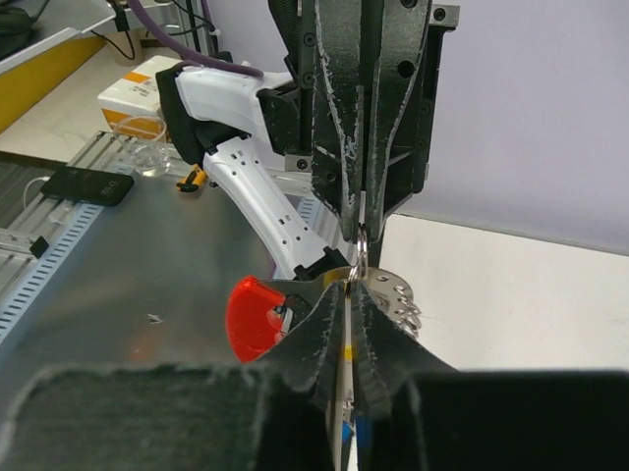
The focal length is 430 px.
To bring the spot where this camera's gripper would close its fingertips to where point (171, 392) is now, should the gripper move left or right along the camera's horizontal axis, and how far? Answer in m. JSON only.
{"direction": "left", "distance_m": 0.023}

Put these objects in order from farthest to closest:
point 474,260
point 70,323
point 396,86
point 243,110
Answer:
point 474,260 > point 70,323 > point 243,110 > point 396,86

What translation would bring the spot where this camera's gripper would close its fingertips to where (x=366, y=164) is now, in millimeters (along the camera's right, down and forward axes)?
(10, -48, 26)

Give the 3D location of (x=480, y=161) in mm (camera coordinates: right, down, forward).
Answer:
(288, -129, 713)

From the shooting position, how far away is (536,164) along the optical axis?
68.9 centimetres

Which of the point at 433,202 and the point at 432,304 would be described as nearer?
the point at 432,304

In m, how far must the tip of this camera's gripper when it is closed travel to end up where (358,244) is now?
0.023

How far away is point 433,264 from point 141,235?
500 millimetres

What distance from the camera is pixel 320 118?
0.219 meters

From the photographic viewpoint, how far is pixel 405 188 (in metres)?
0.227

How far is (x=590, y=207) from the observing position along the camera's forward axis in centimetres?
72.5

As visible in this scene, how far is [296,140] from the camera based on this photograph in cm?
34.1

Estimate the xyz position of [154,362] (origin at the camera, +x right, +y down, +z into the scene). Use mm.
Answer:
(-217, 175, 599)

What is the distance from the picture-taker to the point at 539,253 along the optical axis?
0.730 metres

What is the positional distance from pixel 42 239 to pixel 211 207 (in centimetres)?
26.5

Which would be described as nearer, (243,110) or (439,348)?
(243,110)

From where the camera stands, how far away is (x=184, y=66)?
18.65 inches

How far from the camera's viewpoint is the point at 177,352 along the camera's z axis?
0.608m

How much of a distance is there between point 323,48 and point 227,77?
0.257 meters

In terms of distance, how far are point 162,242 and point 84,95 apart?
1.925m

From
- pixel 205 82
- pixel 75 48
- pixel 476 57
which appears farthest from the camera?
pixel 75 48

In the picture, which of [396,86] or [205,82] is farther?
[205,82]

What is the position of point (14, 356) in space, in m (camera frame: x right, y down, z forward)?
(-0.404, 0.165, 0.606)

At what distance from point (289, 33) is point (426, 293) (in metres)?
0.487

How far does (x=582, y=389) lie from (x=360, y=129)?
158 mm

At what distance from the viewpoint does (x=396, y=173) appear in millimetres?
222

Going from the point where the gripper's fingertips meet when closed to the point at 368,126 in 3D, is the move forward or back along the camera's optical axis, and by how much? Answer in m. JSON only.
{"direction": "forward", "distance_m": 0.033}
